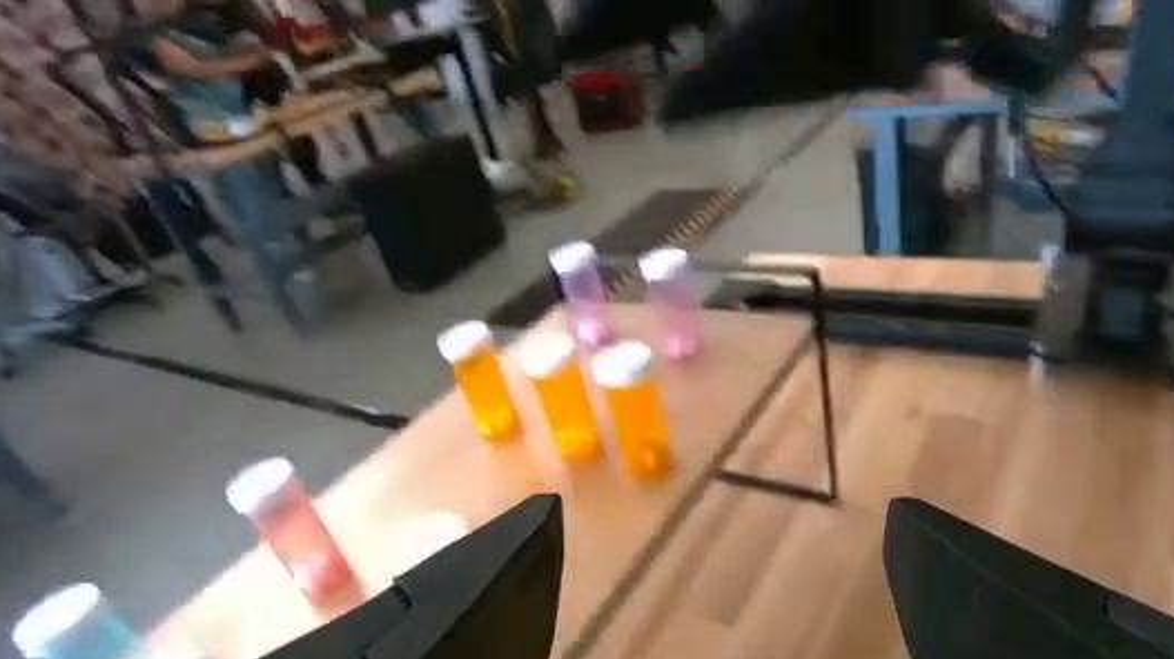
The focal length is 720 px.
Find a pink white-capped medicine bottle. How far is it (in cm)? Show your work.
Position in the image: (664, 268)
Opposite edges: (662, 251), (681, 358)
Size in the image = √((681 - 662)² + (358 - 251)²) = 109 px
Real size ≈ 6.4 cm
Distance from the camera = focal length · real size / size in the image = 720 · 6.4 / 109 = 42.3 cm
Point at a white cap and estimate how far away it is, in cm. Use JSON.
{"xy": [620, 366], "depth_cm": 31.8}
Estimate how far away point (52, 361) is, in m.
3.391
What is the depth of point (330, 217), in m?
3.181
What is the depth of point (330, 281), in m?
3.623
